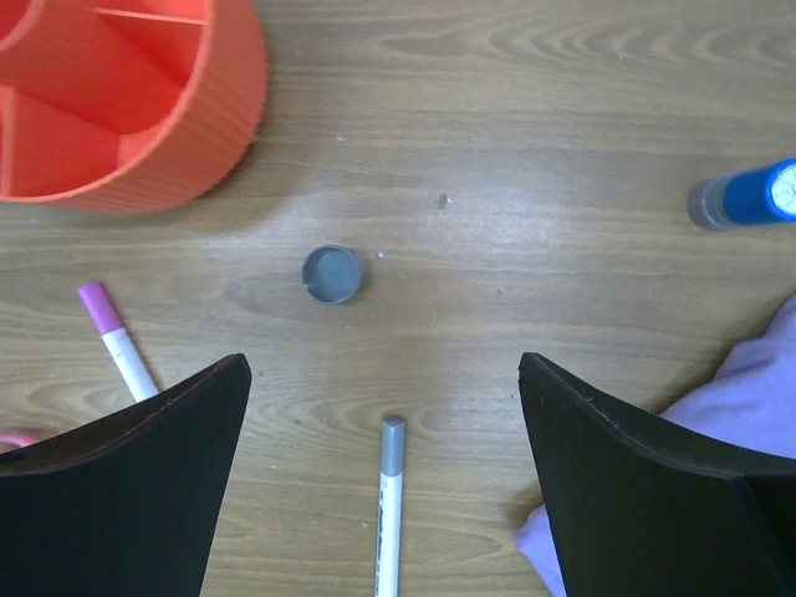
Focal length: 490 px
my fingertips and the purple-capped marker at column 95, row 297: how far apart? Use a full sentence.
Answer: The distance separating the purple-capped marker at column 95, row 297 from the fingertips is 214 millimeters.
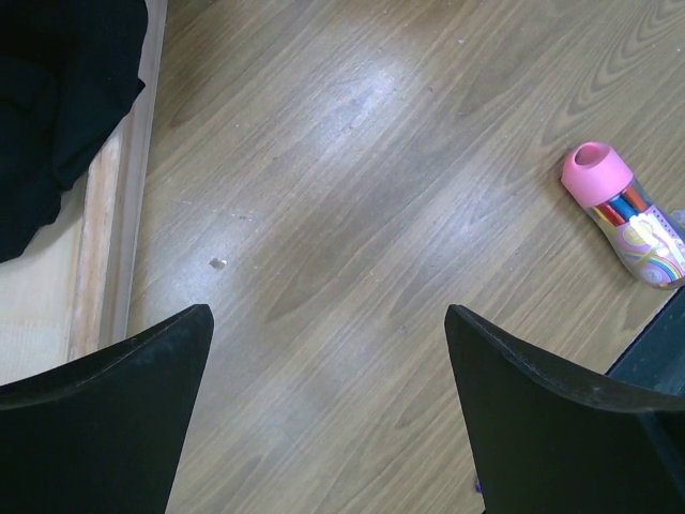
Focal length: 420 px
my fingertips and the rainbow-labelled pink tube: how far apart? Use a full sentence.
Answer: The distance separating the rainbow-labelled pink tube from the fingertips is 297 millimeters.
